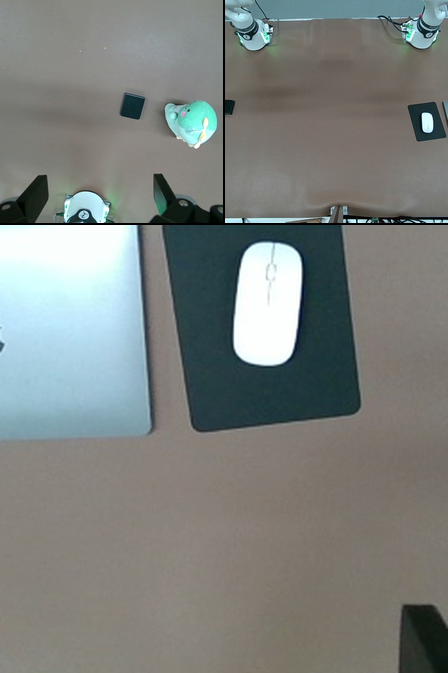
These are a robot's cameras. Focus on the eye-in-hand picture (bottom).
Ignore everything else; how wide is the mouse at (x=270, y=301)?
~5.8 cm
real length of the mouse at (x=270, y=301)?
~11.2 cm
In this picture, how far from the camera is the mouse at (x=270, y=301)?
~62.7 cm
